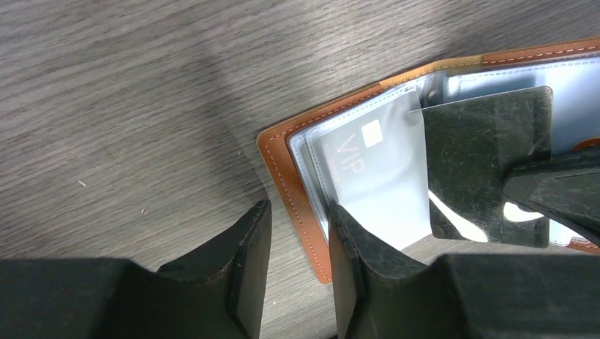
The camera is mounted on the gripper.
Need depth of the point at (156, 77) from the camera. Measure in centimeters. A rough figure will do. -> 11 centimetres
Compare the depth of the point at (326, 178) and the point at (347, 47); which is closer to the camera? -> the point at (347, 47)
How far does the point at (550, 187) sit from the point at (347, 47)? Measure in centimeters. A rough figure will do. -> 10 centimetres
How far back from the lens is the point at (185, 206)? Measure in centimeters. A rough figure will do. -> 14 centimetres
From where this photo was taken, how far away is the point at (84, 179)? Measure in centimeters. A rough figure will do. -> 12 centimetres
